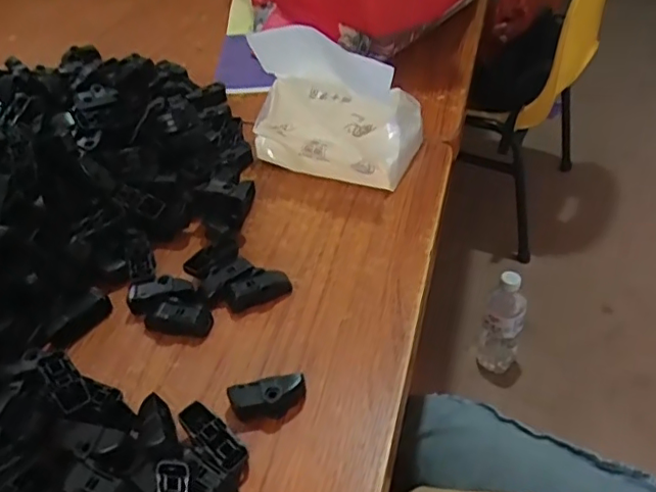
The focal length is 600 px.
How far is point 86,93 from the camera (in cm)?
59.4

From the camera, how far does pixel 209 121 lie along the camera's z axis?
1.913 ft

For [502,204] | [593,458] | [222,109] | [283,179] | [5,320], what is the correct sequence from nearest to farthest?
[5,320], [593,458], [283,179], [222,109], [502,204]

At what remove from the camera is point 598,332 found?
3.726ft

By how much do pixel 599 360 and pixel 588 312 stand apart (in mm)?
94

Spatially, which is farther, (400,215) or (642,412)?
(642,412)

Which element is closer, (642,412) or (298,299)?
(298,299)

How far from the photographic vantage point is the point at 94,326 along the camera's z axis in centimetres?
42.1

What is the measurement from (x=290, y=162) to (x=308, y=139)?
0.092ft

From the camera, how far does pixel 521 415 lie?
3.449ft

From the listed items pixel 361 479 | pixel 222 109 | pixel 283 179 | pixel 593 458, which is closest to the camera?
pixel 361 479

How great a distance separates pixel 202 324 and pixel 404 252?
0.160 metres

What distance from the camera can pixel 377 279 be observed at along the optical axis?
1.446ft

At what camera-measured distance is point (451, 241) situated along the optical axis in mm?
1363

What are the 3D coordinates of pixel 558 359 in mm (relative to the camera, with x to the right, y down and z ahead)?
(426, 211, 1104)

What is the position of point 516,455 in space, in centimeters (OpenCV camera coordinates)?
(15.3, 17.0, 48.4)

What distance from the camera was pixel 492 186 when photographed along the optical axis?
118.0 cm

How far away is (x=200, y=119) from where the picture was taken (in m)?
0.575

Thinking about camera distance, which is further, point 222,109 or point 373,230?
point 222,109

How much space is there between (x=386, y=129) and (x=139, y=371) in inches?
10.95

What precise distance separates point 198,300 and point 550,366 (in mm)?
855

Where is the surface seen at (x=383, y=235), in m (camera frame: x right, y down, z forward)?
(0.044, -0.008, 0.473)

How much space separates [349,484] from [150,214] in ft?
0.853
